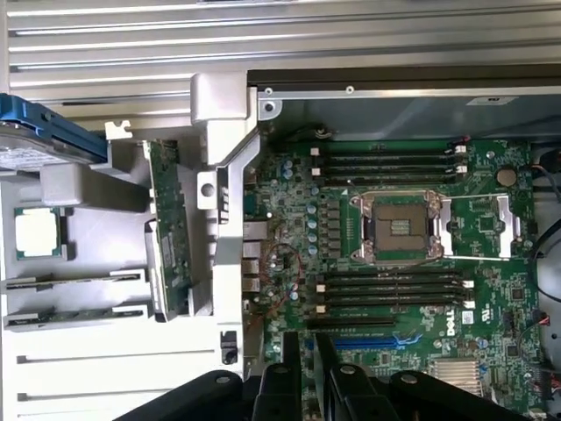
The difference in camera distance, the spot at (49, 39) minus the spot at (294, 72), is eighteen centimetres.
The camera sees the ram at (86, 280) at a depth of thirty-five centimetres.
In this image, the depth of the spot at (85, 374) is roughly thirty-seven centimetres.
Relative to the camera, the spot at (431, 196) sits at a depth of thirty-six centimetres.
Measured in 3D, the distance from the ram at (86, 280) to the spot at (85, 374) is eleven centimetres.
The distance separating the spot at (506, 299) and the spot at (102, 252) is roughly forty-three centimetres.
